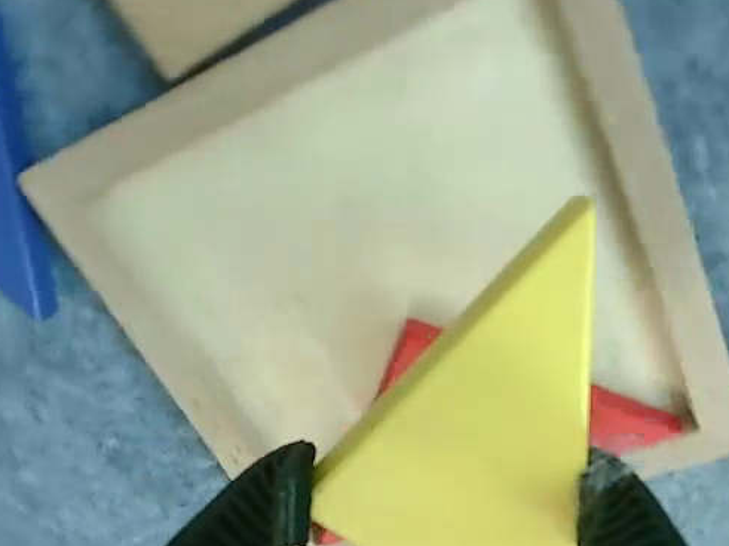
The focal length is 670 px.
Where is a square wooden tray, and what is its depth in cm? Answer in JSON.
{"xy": [336, 186], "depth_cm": 13.8}
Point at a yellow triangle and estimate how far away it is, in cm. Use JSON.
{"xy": [452, 482], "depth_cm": 11.1}
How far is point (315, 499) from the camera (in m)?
0.111
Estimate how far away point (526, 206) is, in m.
0.137
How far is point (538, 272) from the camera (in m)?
0.101
